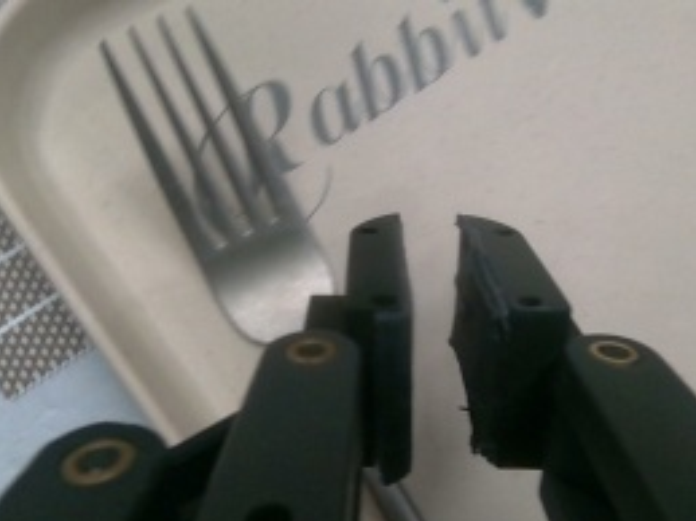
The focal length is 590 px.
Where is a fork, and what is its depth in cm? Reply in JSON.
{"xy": [248, 234], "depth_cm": 12.3}
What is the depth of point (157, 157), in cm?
12.3
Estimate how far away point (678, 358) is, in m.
0.131
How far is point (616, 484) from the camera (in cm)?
6.4
